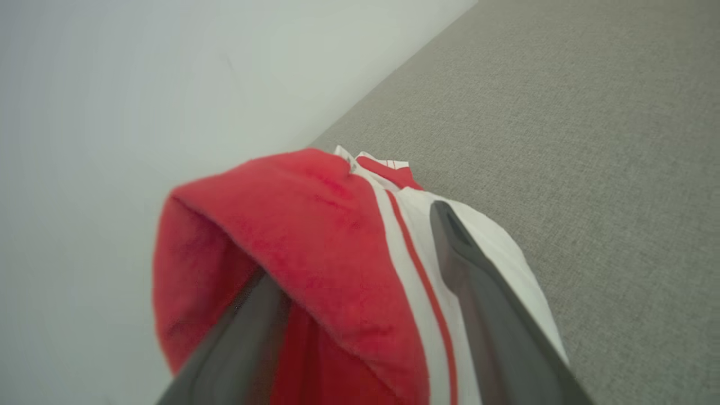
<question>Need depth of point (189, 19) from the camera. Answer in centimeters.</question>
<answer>30.2</answer>
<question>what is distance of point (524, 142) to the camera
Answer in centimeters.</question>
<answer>23.7</answer>
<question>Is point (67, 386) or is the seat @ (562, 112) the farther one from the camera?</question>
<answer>point (67, 386)</answer>
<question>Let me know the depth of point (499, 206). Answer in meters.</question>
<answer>0.211</answer>
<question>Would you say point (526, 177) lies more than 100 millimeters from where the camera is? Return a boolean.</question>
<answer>true</answer>
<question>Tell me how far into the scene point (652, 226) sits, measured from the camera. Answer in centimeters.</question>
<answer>16.3</answer>
